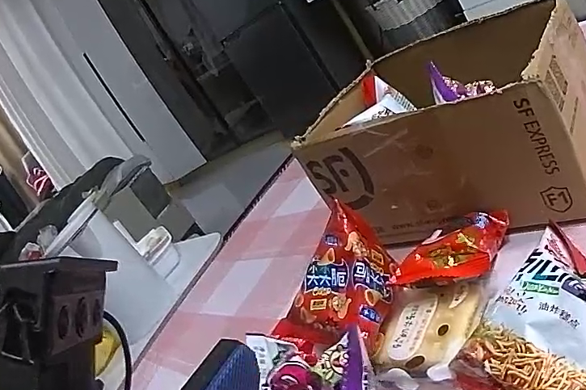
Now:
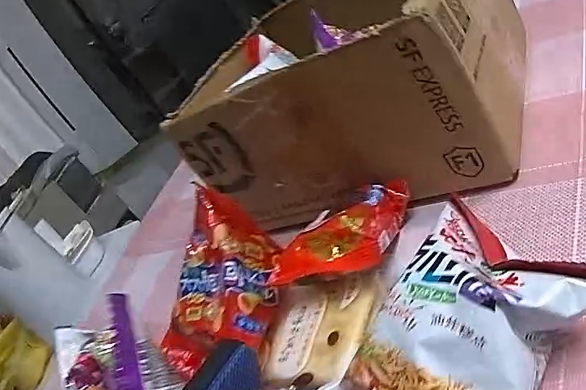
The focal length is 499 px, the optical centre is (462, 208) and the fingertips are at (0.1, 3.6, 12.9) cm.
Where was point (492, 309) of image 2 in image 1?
[584, 300]
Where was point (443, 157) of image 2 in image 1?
[540, 194]
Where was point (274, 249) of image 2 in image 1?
[390, 259]
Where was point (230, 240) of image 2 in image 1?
[361, 245]
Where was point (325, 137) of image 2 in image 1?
[443, 171]
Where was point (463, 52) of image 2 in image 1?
[563, 111]
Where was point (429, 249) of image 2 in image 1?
[537, 258]
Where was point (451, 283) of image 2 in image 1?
[555, 281]
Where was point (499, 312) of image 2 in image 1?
out of view
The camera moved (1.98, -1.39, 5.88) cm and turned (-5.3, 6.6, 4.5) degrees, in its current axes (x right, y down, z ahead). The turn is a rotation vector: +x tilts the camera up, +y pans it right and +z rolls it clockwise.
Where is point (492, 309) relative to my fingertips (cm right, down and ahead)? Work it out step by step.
Same point in image 1: (584, 300)
Lens distortion: small
Without the rotation = (584, 300) rotated by (5.3, -6.6, -4.5) degrees = (528, 244)
Parallax in y = 244 - 309 = -65 px
Pixels from centre = 244 - 208 = 36 px
Depth = (focal length * move down - pixels from centre * move ahead) / parallax = (499 * (-1.39) - 36 * 5.88) / (-65) = (-693.61 - 211.68) / (-65) = -905.29 / (-65) = 13.9 cm
Right of the camera = (x - centre x) * depth / focal length = (492 - 462) * 13.9 / 499 = 0.8 cm
Down from the camera = (y - centre y) * depth / focal length = (309 - 208) * 13.9 / 499 = 2.8 cm
From the fingertips = (right, down, depth) - fingertips = (0.8, 2.8, 13.9) - (0.1, 3.6, 12.9) = (0.7, -0.8, 1.0) cm
Would the fingertips close on that exact spot? maybe
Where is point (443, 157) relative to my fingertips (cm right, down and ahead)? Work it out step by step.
Same point in image 1: (540, 194)
Lens distortion: small
Without the rotation = (540, 194) rotated by (5.3, -6.6, -4.5) degrees = (479, 144)
Parallax in x = 479 - 443 = 36 px
Pixels from centre = 479 - 462 = 17 px
Depth = (focal length * move right - pixels from centre * move ahead) / parallax = (499 * 1.98 - 17 * 5.88) / 36 = (988.02 - 99.96) / 36 = 888.06 / 36 = 24.7 cm
Right of the camera = (x - centre x) * depth / focal length = (443 - 462) * 24.7 / 499 = -0.9 cm
Down from the camera = (y - centre y) * depth / focal length = (157 - 208) * 24.7 / 499 = -2.5 cm
From the fingertips = (right, down, depth) - fingertips = (-0.9, -2.5, 24.7) - (0.1, 3.6, 12.9) = (-1.0, -6.1, 11.8) cm
Would the fingertips close on that exact spot? no
